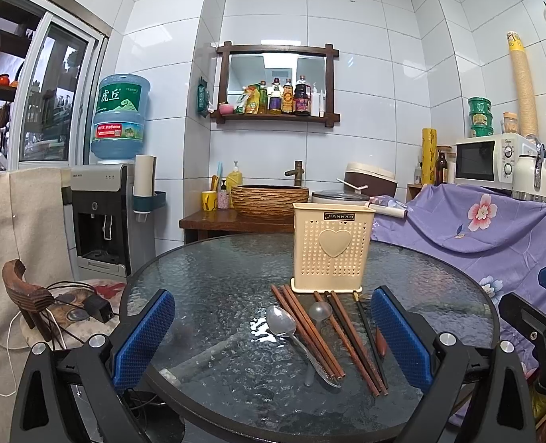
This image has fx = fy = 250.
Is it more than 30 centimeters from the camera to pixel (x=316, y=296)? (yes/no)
yes
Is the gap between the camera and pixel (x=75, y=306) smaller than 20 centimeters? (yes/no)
no
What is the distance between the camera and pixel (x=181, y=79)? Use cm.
About 98.6 centimeters.
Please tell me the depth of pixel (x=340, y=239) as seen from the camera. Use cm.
The camera is 40.5 centimeters from pixel (x=340, y=239).
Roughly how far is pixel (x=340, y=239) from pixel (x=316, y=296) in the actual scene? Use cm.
approx 10.6 centimeters
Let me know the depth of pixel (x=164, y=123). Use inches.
About 40.5 inches from the camera.
